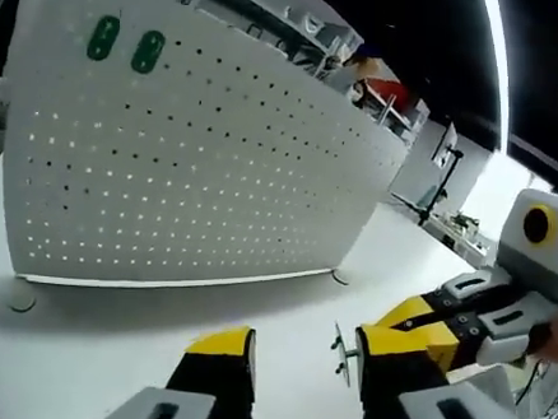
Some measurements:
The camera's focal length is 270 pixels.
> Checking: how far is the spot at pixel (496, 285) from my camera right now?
It's roughly 0.136 metres from the lens.
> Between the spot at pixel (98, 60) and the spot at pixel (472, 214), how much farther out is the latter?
Estimated 3.861 metres.
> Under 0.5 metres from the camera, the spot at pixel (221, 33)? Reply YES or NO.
YES.
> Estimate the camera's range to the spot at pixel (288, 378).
About 0.339 metres.
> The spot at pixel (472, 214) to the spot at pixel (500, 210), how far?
Close to 0.593 metres.
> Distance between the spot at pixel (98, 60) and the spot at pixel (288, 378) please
~0.458 metres
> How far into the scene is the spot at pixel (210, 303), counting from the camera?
Around 0.414 metres.
